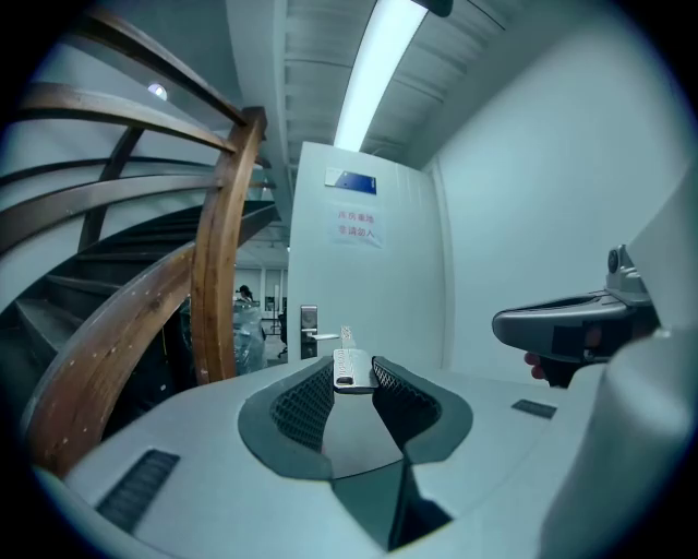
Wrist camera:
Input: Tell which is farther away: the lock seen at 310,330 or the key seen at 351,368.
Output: lock
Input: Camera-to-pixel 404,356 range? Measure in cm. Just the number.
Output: 79.0
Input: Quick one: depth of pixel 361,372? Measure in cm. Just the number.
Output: 9.4
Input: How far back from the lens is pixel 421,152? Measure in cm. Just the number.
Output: 104.6
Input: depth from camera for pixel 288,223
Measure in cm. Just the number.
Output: 237.6
